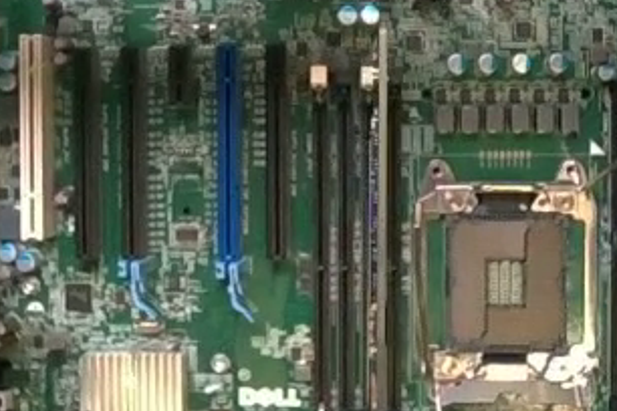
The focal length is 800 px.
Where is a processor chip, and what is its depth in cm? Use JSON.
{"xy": [507, 262], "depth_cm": 33.4}
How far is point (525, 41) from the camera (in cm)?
33.4
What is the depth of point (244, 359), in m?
0.341
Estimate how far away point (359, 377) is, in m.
0.336
